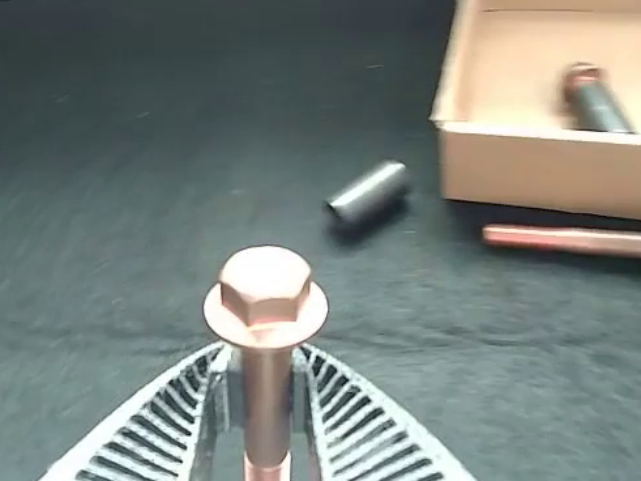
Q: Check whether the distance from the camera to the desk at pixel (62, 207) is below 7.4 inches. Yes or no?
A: No
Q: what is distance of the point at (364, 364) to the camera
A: Looks like 25 centimetres.
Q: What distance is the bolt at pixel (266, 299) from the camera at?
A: 10 centimetres or so.
